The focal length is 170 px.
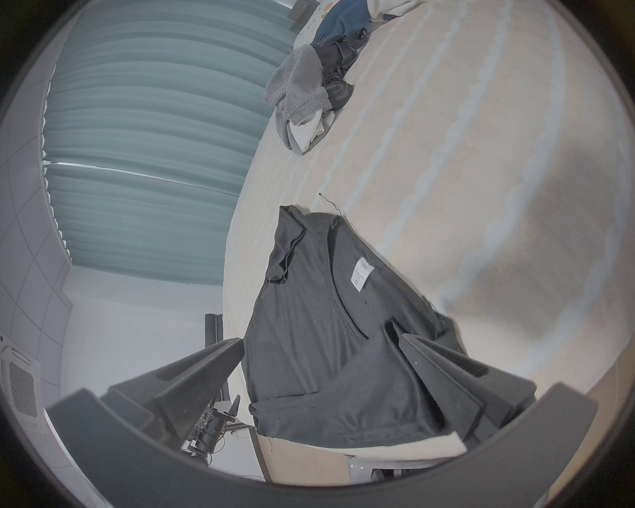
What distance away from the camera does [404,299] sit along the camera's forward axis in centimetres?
12.9

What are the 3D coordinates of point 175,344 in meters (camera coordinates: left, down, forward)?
(1.855, 1.176, 1.669)

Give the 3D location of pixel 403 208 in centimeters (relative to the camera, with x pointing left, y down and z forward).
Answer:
(-8.3, -4.3, 15.1)

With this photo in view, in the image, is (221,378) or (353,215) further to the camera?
(353,215)

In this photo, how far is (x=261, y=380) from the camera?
36.2cm

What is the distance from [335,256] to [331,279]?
3.0 centimetres

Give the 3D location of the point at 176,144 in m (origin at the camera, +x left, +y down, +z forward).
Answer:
(1.166, -0.905, 1.014)

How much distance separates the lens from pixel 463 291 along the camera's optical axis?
0.099m

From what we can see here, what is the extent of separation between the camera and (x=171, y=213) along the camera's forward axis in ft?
4.635

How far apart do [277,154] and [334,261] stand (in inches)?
19.46

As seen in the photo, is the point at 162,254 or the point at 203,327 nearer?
the point at 162,254

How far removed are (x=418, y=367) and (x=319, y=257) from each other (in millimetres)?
183

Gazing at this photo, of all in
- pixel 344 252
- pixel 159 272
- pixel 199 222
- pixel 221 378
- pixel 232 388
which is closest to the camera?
pixel 221 378

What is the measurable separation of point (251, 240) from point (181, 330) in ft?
7.437

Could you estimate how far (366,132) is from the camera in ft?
0.661

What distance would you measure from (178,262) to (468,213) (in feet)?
8.607

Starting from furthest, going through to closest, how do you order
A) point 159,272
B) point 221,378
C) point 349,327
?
point 159,272 → point 349,327 → point 221,378

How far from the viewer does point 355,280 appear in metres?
0.180

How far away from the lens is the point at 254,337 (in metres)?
0.428

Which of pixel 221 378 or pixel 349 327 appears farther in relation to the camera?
pixel 349 327

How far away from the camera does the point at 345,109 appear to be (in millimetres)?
248

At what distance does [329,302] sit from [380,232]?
0.105m

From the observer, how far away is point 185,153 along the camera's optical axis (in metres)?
1.097
